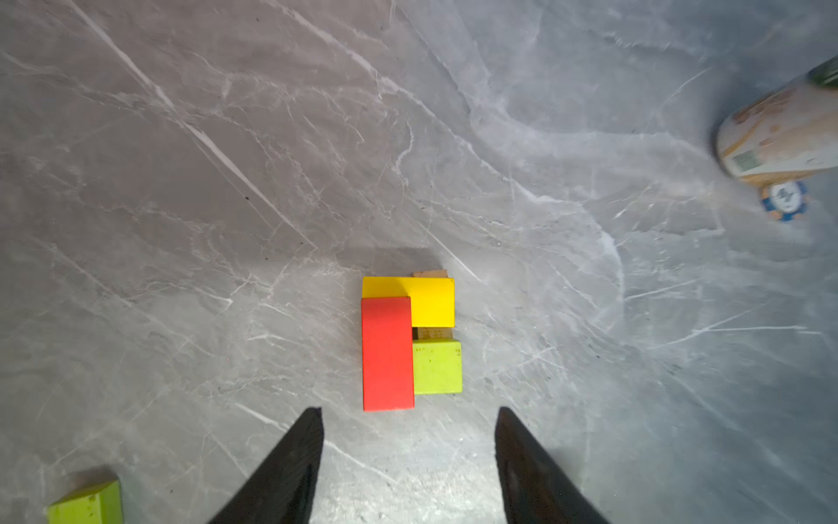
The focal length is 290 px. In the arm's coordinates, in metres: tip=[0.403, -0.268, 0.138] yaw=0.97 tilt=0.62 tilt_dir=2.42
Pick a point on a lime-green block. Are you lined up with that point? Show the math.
Lime-green block: pixel (437, 353)
Where the gripper would land, going straight down: (394, 371)
Offset right in the image ≈ 0.028 m
Offset up in the image ≈ 0.006 m
Image right, in the arm's axes = (cos(yaw), sin(yaw)) = (cos(0.97), sin(0.97)) = (0.565, 0.825)
Image up, in the arm's axes = (-sin(yaw), cos(yaw)) = (-0.825, 0.565)
Move = offset right * image right + offset up * image up = 0.028 * (0.565, 0.825) + 0.006 * (-0.825, 0.565) = (0.011, 0.026) m
Target = tip + move = (0.403, -0.268) + (0.011, 0.026) = (0.414, -0.242) m
Distance to move = sqrt(0.011^2 + 0.026^2) = 0.028 m
Lined up (within 0.02 m)? 0.028 >= 0.02, so no
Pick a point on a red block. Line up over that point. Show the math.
Red block: pixel (385, 313)
Where the gripper would land, going straight down: (394, 371)
Offset right in the image ≈ -0.006 m
Offset up in the image ≈ 0.030 m
Image right, in the arm's axes = (cos(yaw), sin(yaw)) = (cos(0.97), sin(0.97)) = (0.565, 0.825)
Image up, in the arm's axes = (-sin(yaw), cos(yaw)) = (-0.825, 0.565)
Move = offset right * image right + offset up * image up = -0.006 * (0.565, 0.825) + 0.030 * (-0.825, 0.565) = (-0.028, 0.012) m
Target = tip + move = (0.403, -0.268) + (-0.028, 0.012) = (0.375, -0.256) m
Distance to move = sqrt((-0.028)^2 + 0.012^2) = 0.030 m
Lined up before moving (within 0.02 m)? 0.030 >= 0.02, so no
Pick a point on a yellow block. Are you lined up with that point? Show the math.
Yellow block: pixel (429, 291)
Where the gripper would land, going straight down: (394, 371)
Offset right in the image ≈ 0.022 m
Offset up in the image ≈ 0.043 m
Image right, in the arm's axes = (cos(yaw), sin(yaw)) = (cos(0.97), sin(0.97)) = (0.565, 0.825)
Image up, in the arm's axes = (-sin(yaw), cos(yaw)) = (-0.825, 0.565)
Move = offset right * image right + offset up * image up = 0.022 * (0.565, 0.825) + 0.043 * (-0.825, 0.565) = (-0.023, 0.042) m
Target = tip + move = (0.403, -0.268) + (-0.023, 0.042) = (0.380, -0.226) m
Distance to move = sqrt((-0.023)^2 + 0.042^2) = 0.048 m
Lined up (within 0.02 m)? 0.048 >= 0.02, so no
